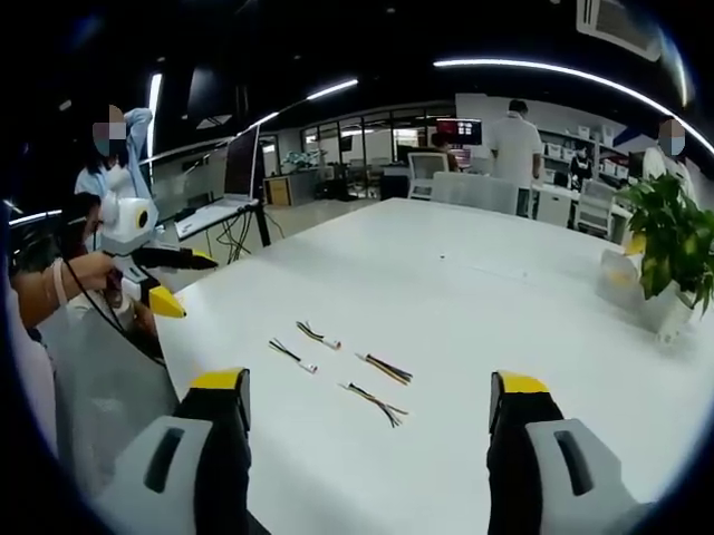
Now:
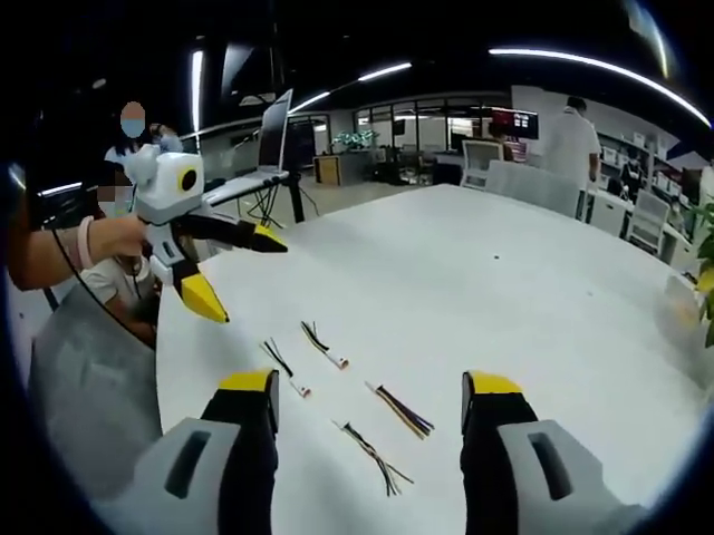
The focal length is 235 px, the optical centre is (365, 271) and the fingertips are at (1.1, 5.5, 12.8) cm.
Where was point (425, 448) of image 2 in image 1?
[410, 390]
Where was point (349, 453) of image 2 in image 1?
[356, 403]
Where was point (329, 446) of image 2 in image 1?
[340, 401]
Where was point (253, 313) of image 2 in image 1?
[253, 320]
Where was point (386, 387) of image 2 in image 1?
[371, 355]
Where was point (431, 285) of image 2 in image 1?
[393, 284]
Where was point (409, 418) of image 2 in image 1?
[394, 372]
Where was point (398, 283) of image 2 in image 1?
[366, 285]
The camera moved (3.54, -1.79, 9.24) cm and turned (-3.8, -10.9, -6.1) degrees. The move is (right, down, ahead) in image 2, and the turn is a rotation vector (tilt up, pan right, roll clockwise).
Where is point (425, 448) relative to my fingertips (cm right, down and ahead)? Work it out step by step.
Match in image 1: (410, 390)
Lens distortion: too large to triangulate
Depth ~ 15.2 cm
Right of the camera ~ 5.0 cm
Down from the camera ~ 14.9 cm
From the fingertips = (right, down, depth) - fingertips = (5.0, 14.9, 15.2) - (1.1, 5.5, 12.8) = (3.9, 9.4, 2.4) cm
Would closing now pinch that exact spot? no
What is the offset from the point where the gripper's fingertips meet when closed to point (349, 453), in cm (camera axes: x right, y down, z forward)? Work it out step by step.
Match in image 1: (356, 403)
Lens distortion: too large to triangulate
Depth ~ 15.4 cm
Right of the camera ~ -1.4 cm
Down from the camera ~ 15.3 cm
From the fingertips = (right, down, depth) - fingertips = (-1.4, 15.3, 15.4) - (1.1, 5.5, 12.8) = (-2.5, 9.8, 2.6) cm
Would closing now pinch that exact spot? no
